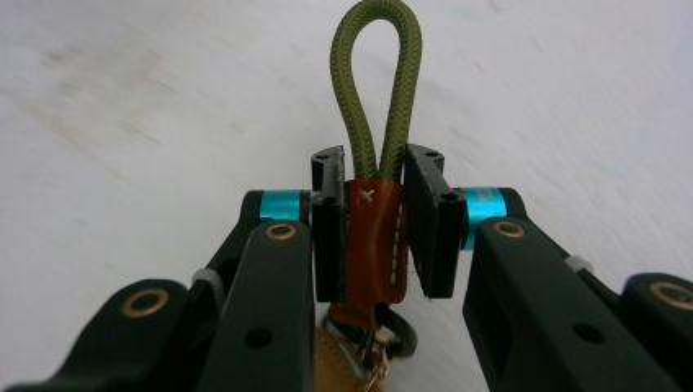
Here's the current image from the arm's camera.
The distance from the camera to the spot at [450, 111] is 205 mm.
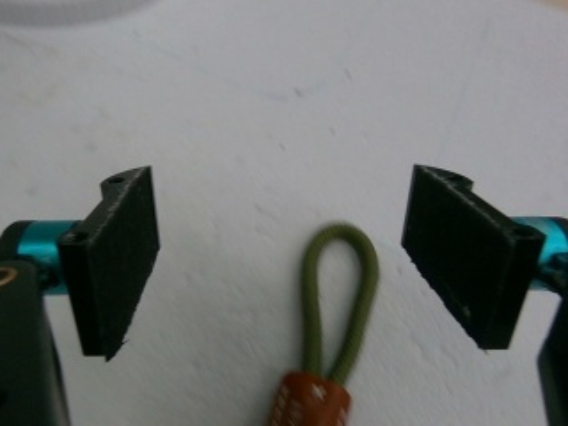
The distance from the camera to the spot at [529, 347] is 157 mm.
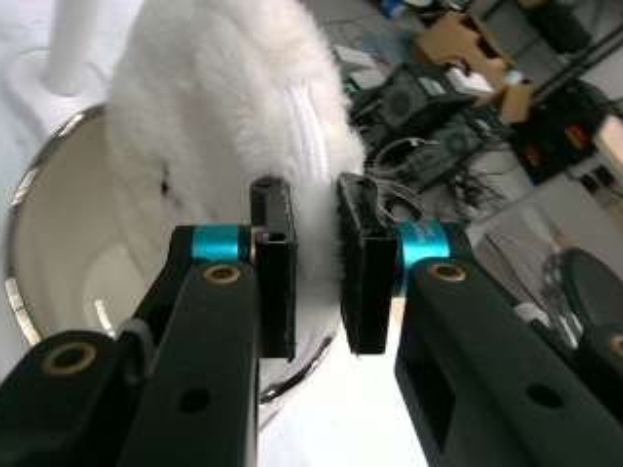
The distance from the camera to the spot at [187, 127] is 131 mm.
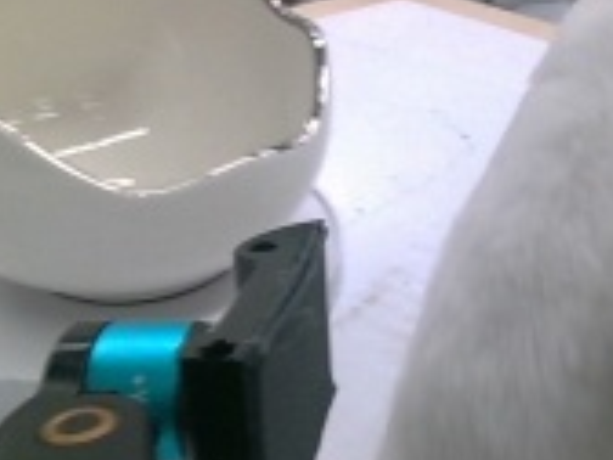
The distance from the camera to the spot at [1, 242] is 238 mm.
